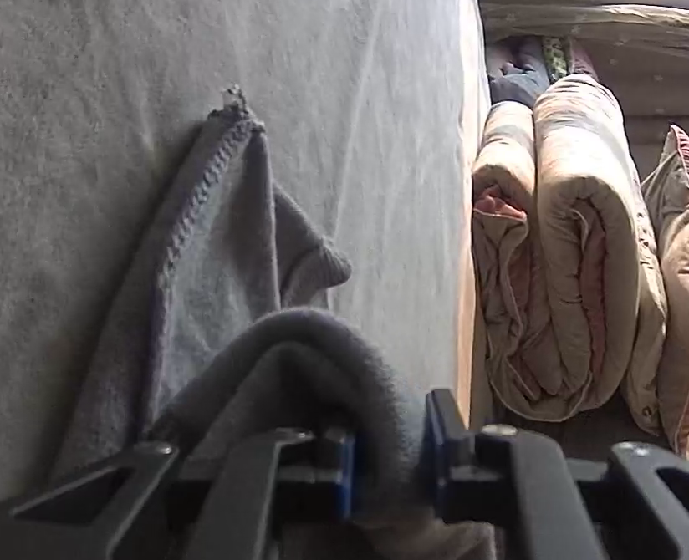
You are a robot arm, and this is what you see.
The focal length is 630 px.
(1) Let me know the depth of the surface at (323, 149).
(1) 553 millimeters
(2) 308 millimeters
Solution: 2
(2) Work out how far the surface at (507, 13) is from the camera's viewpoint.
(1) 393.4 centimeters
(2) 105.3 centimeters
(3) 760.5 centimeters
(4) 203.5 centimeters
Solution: 4
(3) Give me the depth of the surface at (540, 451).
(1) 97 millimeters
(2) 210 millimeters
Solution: 1
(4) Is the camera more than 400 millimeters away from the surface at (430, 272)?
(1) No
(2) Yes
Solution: 2
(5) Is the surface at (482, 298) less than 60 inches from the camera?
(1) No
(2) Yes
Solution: 2
